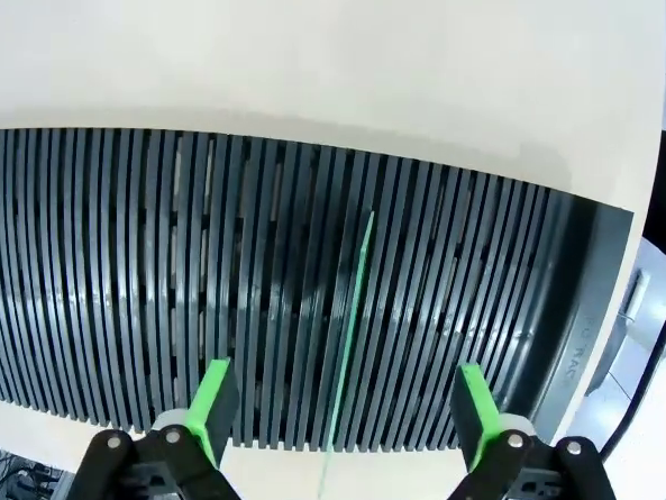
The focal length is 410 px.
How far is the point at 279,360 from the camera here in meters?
0.207

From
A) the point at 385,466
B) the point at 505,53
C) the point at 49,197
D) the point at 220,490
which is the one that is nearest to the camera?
the point at 220,490

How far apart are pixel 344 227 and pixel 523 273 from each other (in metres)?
0.106

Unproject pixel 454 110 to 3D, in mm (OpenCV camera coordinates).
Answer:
(66, -76, 203)

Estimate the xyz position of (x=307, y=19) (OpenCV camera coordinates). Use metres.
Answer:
(-0.013, -0.117, 0.181)

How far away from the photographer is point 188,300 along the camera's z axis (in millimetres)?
195

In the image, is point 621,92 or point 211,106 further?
point 621,92

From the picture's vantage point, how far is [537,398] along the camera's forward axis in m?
0.215

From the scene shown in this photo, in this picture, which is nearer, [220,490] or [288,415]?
[220,490]

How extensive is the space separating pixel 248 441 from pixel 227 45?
223 mm

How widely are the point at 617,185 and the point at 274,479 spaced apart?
322 millimetres

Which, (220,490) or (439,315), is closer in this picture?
(220,490)

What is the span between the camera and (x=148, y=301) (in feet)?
0.621

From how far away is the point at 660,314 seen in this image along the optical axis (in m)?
1.372

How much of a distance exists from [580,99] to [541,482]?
0.225 metres

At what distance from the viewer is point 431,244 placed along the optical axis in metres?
0.200

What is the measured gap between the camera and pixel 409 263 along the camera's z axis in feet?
0.651

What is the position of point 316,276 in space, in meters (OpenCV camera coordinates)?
(-0.008, 0.013, 0.198)

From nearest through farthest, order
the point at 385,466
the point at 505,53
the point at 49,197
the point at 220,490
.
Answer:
the point at 220,490, the point at 49,197, the point at 505,53, the point at 385,466

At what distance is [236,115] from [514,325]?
0.637ft

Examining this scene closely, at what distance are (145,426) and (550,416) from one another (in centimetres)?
25.4

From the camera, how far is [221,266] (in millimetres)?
190

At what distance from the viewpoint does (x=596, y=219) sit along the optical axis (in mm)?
183
